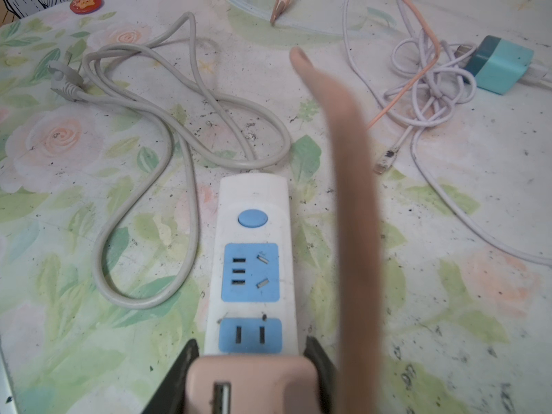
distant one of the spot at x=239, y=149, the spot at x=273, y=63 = the spot at x=273, y=63
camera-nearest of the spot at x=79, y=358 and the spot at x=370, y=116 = the spot at x=79, y=358
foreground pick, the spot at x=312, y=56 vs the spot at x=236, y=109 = the spot at x=236, y=109
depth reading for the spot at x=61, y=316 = 144 mm
